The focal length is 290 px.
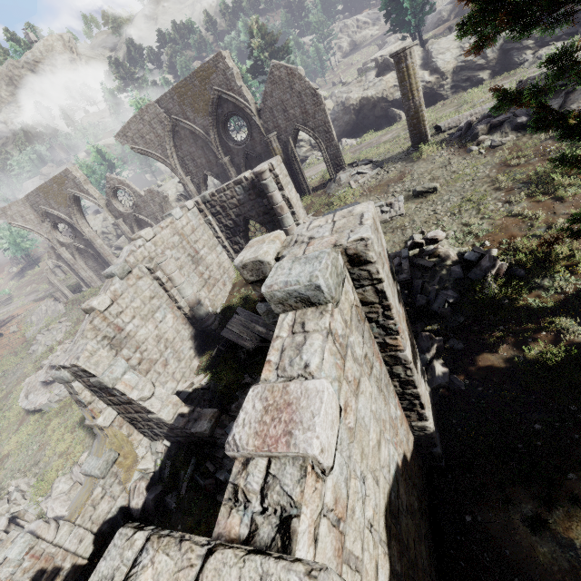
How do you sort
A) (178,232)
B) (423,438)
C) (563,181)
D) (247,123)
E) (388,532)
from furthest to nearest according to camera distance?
(247,123), (178,232), (563,181), (423,438), (388,532)

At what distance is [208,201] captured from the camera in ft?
50.7

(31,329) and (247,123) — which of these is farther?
(31,329)

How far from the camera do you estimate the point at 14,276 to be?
60312mm

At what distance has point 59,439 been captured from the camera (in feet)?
47.7

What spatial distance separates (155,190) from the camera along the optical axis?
23391 mm

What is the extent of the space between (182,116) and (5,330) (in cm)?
3082

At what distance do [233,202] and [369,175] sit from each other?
26.7ft

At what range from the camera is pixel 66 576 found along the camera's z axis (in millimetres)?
7676

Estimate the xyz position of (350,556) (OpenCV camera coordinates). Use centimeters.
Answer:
(46, 204, 223)

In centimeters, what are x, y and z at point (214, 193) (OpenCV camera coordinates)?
(-394, -503, 1510)

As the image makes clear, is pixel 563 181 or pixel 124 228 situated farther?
pixel 124 228

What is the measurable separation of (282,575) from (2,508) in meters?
18.5

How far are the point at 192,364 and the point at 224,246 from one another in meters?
6.90

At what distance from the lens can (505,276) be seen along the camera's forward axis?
8.66m

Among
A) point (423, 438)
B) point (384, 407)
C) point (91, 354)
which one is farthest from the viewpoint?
point (91, 354)

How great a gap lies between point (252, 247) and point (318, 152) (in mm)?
30754

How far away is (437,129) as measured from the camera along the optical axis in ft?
57.4

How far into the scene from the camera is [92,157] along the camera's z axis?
5597 cm

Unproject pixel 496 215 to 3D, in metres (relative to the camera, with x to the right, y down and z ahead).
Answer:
(7.43, -2.71, 10.49)

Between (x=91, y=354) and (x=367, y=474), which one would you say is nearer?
(x=367, y=474)

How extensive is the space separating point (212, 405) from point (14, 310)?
43640mm

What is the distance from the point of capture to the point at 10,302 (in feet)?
145
